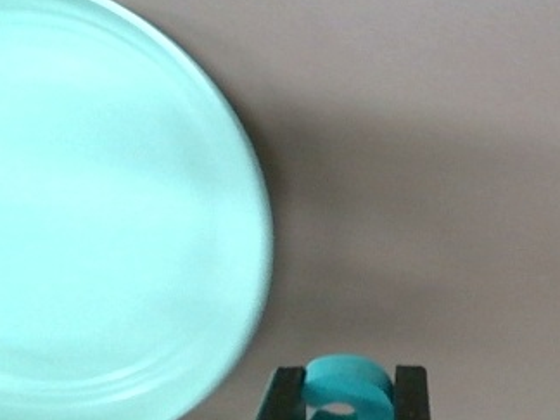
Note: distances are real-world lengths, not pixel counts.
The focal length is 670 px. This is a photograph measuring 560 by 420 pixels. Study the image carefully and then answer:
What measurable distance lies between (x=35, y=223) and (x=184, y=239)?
0.203ft

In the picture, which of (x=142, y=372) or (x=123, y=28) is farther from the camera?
(x=142, y=372)

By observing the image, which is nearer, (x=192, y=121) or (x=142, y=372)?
(x=192, y=121)

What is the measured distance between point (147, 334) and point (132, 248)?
3.9 centimetres

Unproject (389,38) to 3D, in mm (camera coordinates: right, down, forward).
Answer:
(43, -68, 259)

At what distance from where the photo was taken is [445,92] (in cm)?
26.3

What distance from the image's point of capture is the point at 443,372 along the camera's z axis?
0.303 meters

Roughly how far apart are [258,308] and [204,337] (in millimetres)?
32

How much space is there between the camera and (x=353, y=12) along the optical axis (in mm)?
258

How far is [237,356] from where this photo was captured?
0.281m

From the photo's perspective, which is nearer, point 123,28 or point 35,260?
point 123,28

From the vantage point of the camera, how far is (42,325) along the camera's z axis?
31.1 cm

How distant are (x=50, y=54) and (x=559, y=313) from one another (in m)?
0.238

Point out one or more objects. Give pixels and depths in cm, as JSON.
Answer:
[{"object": "green plate", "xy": [23, 216], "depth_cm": 29.7}]

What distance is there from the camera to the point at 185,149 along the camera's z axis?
10.87 inches

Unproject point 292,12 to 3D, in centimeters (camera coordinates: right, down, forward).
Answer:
(0.5, -7.8, 26.1)

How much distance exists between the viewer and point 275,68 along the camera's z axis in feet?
0.881

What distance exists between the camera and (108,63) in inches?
10.63
